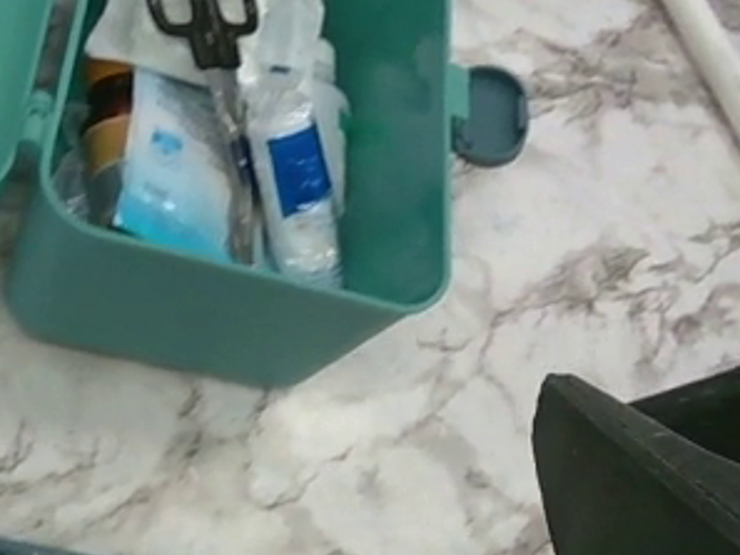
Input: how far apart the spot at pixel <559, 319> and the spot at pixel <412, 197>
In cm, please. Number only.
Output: 18.1
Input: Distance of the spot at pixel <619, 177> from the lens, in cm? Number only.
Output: 63.1
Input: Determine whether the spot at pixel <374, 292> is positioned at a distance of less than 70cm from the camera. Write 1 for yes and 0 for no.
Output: 1
